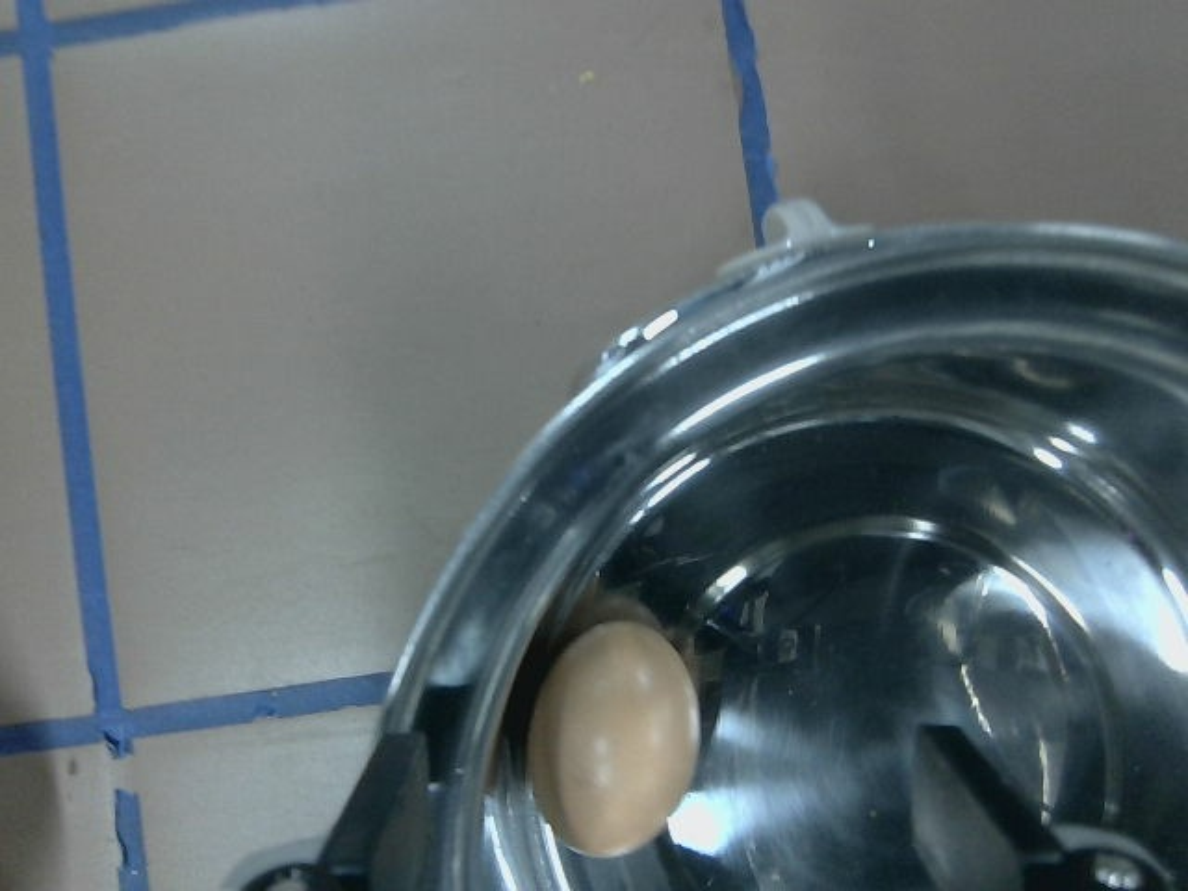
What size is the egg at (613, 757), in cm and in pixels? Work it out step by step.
Physical size ≈ 5.5 cm
Edges: (613, 622), (613, 854)
Apparent size = 854 - 622 = 232 px
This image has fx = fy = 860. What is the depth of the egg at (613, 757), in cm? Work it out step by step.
Distance = focal length × physical size / apparent size = 860 × 5.5 / 232 = 20.4 cm
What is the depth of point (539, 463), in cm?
16.2
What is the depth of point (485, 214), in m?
0.293
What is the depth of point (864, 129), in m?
0.291
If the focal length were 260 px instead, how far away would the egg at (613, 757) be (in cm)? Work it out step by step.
Distance = focal length × physical size / apparent size = 260 × 5.5 / 232 = 6.2 cm
